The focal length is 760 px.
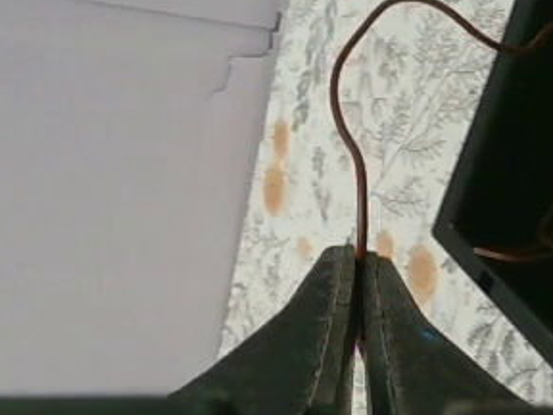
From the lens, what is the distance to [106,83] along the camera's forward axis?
0.558 meters

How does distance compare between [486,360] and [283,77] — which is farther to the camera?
[283,77]

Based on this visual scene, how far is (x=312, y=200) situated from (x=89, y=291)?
21.4 centimetres

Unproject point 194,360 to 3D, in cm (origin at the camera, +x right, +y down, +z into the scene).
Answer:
(-7.1, 13.7, 69.7)

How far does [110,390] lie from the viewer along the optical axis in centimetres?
67.9

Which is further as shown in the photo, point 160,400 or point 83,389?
point 83,389

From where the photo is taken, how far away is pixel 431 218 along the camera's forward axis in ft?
1.300

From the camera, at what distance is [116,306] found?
2.111ft

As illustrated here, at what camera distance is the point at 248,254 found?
0.628m

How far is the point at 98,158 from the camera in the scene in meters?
0.581

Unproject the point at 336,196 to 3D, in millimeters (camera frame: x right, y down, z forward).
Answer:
(41, -7, 493)

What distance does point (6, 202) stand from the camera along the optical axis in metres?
0.573

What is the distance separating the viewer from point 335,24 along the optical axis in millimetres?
492

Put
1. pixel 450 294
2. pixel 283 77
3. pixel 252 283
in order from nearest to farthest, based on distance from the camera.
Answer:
pixel 450 294 → pixel 283 77 → pixel 252 283

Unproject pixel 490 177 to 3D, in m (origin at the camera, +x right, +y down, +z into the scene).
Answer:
(0.072, -0.010, 0.247)

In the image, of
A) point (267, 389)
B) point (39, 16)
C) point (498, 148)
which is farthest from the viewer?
point (39, 16)

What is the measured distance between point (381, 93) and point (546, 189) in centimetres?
19.6

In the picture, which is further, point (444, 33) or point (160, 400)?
point (444, 33)

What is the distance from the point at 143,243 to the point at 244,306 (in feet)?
0.321

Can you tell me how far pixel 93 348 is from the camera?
0.655 m

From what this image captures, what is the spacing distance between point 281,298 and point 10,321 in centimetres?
21.6

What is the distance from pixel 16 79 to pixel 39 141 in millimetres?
48

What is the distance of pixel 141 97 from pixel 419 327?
0.494 meters
